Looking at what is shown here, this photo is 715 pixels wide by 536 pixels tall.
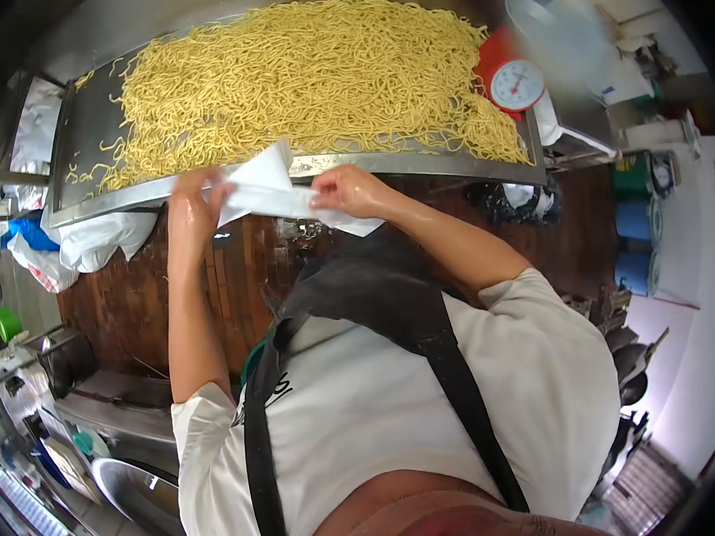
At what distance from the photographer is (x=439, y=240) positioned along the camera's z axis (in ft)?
1.21

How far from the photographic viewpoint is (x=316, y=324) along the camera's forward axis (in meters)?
0.30

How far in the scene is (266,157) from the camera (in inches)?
13.57

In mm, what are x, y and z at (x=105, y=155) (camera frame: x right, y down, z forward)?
(-786, -368, 539)

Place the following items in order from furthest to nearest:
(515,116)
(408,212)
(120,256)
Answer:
(120,256), (515,116), (408,212)

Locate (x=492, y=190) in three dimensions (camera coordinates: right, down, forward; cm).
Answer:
(71.5, -40.6, 128.7)

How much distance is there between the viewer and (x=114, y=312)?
133.5 centimetres

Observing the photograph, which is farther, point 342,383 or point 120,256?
point 120,256

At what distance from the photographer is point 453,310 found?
0.796 feet

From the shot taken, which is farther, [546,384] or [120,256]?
[120,256]

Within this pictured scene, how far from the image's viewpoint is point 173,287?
0.31 meters

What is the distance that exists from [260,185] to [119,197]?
58.9 centimetres

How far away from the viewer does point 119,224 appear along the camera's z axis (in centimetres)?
102.1

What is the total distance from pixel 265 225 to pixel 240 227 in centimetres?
14.5

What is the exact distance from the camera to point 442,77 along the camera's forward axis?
25.10 inches

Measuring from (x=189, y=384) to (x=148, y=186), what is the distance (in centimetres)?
56.8

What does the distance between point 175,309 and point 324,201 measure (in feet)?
0.88

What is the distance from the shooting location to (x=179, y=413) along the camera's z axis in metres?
0.28

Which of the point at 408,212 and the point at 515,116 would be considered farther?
the point at 515,116

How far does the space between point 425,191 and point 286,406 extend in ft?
4.96

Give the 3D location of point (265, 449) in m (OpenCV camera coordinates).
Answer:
(-0.073, 0.150, 0.182)

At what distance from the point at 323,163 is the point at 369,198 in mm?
307

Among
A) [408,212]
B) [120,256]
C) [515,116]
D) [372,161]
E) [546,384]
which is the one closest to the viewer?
[546,384]
